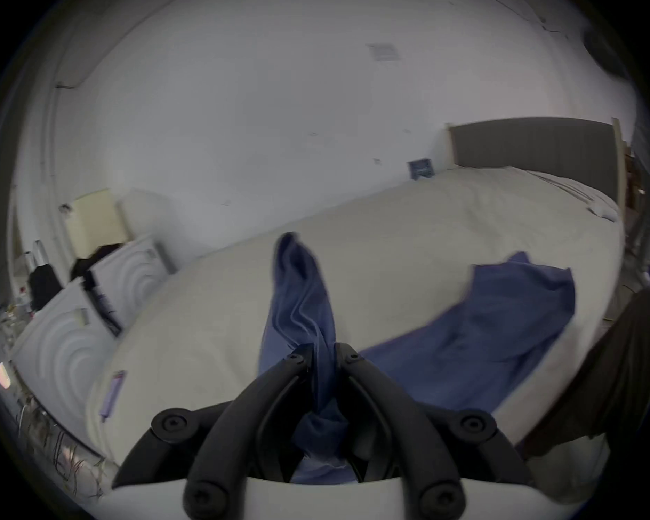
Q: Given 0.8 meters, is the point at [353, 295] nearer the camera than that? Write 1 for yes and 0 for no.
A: 1
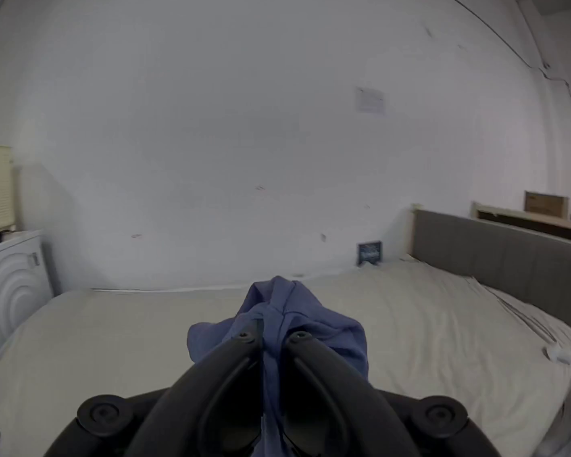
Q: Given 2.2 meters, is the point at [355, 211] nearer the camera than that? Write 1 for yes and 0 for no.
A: 1
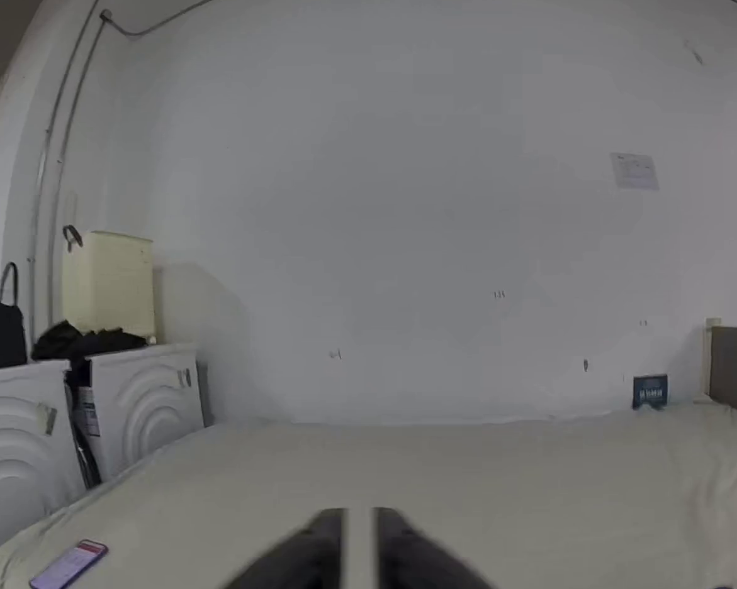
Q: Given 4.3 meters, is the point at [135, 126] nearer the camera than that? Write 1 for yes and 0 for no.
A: 1
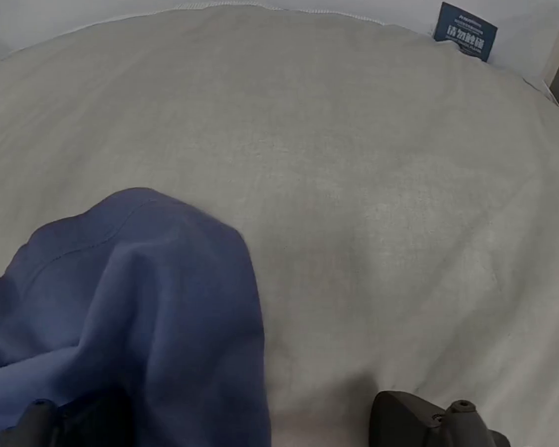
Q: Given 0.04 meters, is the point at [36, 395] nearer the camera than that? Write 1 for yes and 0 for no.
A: 0
